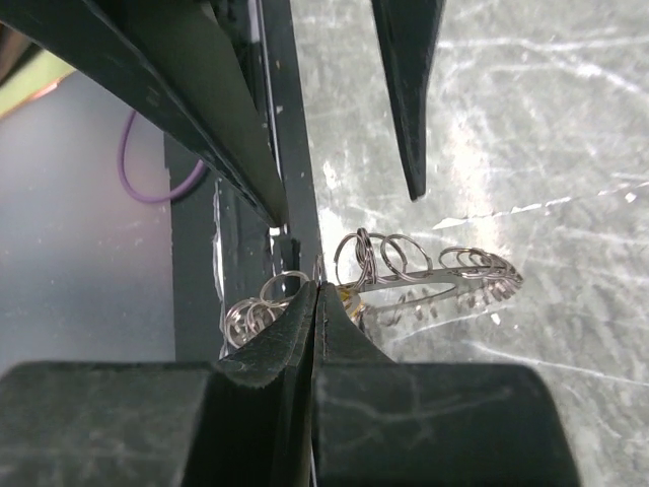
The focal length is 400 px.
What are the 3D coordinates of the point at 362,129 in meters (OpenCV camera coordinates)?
(0.030, -0.110, 0.392)

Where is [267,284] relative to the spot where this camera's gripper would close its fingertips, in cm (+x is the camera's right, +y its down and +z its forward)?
(-5.4, 2.1, 21.6)

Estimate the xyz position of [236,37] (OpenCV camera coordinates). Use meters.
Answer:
(-0.112, -0.241, 0.467)

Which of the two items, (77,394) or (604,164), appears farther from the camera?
(604,164)

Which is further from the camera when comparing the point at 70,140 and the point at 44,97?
the point at 44,97

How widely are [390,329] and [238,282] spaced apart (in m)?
0.15

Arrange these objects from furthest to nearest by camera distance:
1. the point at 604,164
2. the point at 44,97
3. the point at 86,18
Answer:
the point at 44,97 → the point at 604,164 → the point at 86,18

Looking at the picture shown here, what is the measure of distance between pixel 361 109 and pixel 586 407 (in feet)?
1.04

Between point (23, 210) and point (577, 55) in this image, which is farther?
point (23, 210)

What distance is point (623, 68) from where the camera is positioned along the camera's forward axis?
340mm

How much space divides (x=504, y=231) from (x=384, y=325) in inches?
4.96

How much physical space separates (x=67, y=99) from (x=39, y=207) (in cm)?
14.9

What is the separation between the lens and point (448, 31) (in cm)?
39.5

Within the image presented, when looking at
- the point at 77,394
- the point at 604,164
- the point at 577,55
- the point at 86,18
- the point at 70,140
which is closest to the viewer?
the point at 77,394

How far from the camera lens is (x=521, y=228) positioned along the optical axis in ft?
1.07

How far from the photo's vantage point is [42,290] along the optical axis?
44.1 cm

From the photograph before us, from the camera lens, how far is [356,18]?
430mm

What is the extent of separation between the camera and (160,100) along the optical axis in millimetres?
95

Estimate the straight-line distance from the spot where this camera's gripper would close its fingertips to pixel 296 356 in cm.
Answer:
6.9

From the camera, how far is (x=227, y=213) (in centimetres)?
40.2

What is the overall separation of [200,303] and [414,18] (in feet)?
1.14

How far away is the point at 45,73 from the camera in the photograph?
538 millimetres

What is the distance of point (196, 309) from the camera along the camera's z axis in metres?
0.38

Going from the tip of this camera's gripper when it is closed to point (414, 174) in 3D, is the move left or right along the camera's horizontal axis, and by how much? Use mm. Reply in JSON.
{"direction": "right", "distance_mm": 30}

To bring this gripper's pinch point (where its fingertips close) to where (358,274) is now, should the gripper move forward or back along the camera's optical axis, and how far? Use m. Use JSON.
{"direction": "forward", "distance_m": 0.203}

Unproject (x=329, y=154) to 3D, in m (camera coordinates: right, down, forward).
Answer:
(-0.003, -0.085, 0.394)

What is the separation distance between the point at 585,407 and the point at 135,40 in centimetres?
34.0
